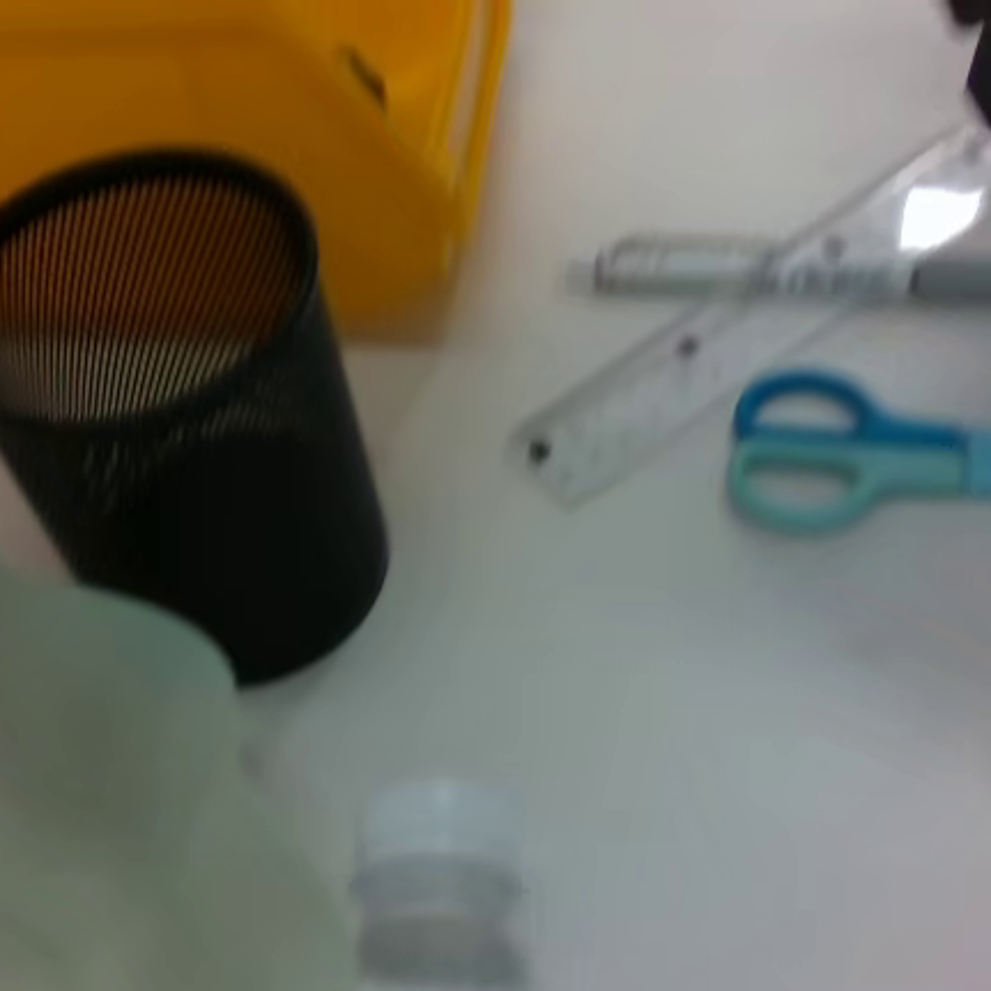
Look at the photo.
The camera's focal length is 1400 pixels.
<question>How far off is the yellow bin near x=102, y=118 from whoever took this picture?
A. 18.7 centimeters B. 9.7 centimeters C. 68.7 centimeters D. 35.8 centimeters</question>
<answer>D</answer>
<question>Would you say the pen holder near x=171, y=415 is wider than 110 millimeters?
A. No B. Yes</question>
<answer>A</answer>
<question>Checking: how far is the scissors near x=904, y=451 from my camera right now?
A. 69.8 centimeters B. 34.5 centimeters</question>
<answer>B</answer>
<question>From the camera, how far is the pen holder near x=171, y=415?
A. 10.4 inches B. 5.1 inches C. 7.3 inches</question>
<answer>A</answer>
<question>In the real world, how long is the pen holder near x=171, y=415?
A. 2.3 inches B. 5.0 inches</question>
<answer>B</answer>
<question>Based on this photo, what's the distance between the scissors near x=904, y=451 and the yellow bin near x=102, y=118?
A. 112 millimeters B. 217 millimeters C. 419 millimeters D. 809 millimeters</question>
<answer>B</answer>
